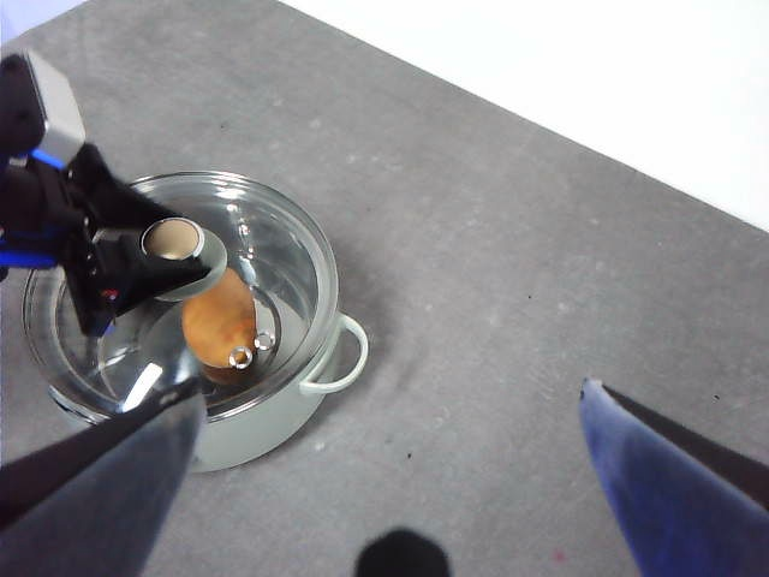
How far is the orange-brown potato located at (216, 321) in front of your fingers, counting only the gripper's forward direction (centimetres)? Answer: 29.8 cm
Which horizontal and vertical shift centers the end effector on the pot located at (269, 420) (centimetres)? Answer: left 9.8 cm; down 18.3 cm
How much further along its pointing direction must the tool tip go to reach the level of the pot located at (269, 420) (centimetres)? Answer: 24.9 cm
How far would my fingertips travel in a straight line to get to the lid located at (282, 248) (centimetres)? Answer: 38.8 cm
Looking at the image, how far left or right of the fingertips is the orange-brown potato located at (216, 321) (centimetres)? Answer: left 14.8 cm
